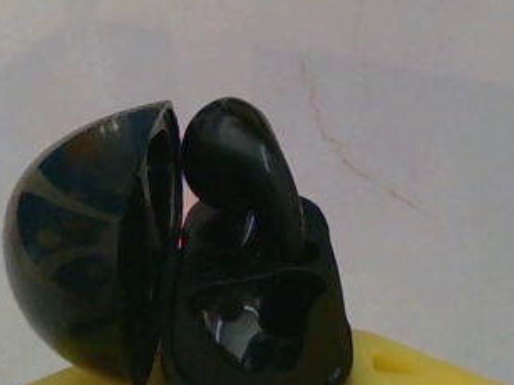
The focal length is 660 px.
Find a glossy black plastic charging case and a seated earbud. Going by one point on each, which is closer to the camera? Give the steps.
Glossy black plastic charging case: at (114, 283), depth ≈ 6.1 cm
Seated earbud: at (236, 168), depth ≈ 8.4 cm
Compare the depths: 6.1 < 8.4
Closer to the camera: glossy black plastic charging case
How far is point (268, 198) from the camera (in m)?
0.08
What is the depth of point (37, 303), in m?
0.06
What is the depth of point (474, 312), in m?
0.28
